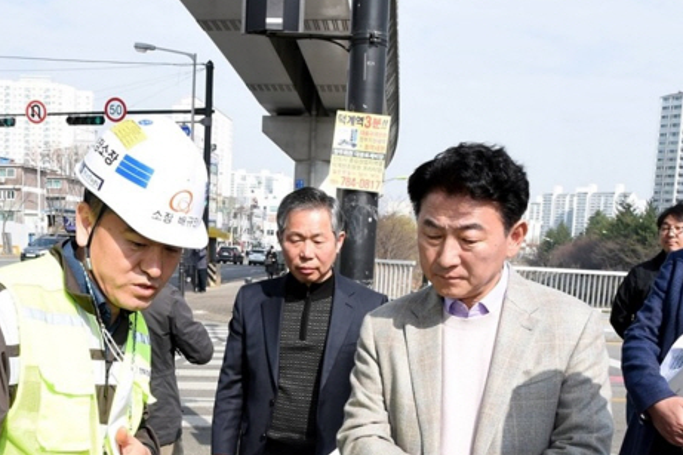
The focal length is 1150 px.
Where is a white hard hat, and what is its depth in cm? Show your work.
Location: (150, 180)
Endpoints: (105, 131), (205, 245)
Apparent span = √((205 − 105)² + (245 − 131)²) = 152 px
Actual span ≈ 21.8 cm
Distance from the camera = focal length × actual span / apparent span = 1150 × 21.8 / 152 = 164.9 cm
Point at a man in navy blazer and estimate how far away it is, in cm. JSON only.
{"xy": [291, 347], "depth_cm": 269.1}
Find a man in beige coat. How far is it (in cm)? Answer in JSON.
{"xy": [477, 340], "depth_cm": 199.2}
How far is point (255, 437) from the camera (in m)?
2.731
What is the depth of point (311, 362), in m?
2.671
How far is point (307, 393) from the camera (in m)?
2.654
